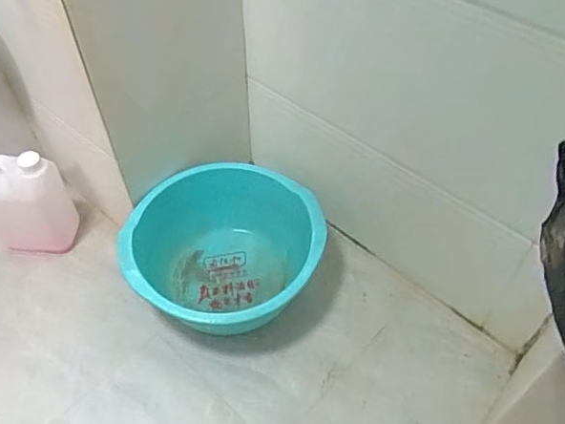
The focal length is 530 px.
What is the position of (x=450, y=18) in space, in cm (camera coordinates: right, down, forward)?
(21.9, -25.2, 70.5)

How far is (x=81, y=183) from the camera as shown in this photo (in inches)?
43.62

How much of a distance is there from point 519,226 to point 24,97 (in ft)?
2.918

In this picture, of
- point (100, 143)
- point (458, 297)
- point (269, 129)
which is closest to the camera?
point (100, 143)

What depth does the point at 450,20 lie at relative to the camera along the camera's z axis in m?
0.707

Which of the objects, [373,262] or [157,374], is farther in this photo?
[373,262]

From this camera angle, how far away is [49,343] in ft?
3.115

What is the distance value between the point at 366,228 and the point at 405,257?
9.1 cm

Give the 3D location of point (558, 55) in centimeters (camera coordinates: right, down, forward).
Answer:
(32.1, -18.1, 63.4)

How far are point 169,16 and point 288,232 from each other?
0.446 meters

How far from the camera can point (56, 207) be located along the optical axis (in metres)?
0.972

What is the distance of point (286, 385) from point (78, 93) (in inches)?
23.44

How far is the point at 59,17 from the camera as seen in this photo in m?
0.692

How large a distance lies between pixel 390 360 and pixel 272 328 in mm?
218

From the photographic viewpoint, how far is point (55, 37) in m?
0.737

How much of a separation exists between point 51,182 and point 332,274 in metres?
0.561

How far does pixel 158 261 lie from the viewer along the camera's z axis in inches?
42.22

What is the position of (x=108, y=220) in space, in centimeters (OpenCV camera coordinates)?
(-37.5, 1.8, 112.9)

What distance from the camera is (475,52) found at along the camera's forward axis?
0.714 meters

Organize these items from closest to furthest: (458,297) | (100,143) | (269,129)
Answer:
(100,143), (458,297), (269,129)

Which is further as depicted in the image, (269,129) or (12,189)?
(269,129)

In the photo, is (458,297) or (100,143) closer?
(100,143)

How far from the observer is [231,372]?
0.937 metres
